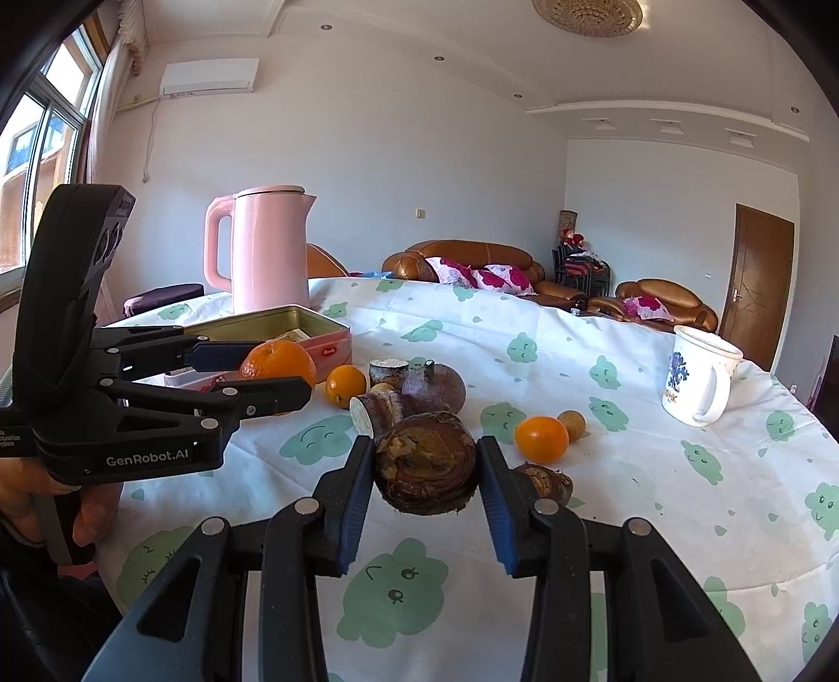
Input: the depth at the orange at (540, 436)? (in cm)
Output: ~21.2 cm
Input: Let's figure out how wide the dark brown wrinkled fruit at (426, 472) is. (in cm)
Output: ~3.4 cm
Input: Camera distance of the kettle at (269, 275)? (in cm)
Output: ~44.6 cm
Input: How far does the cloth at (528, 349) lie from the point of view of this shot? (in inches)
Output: ~17.1 in
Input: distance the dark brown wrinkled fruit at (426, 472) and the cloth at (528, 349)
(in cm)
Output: ~36.9 cm
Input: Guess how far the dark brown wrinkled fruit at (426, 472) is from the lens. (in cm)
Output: ~10.0 cm
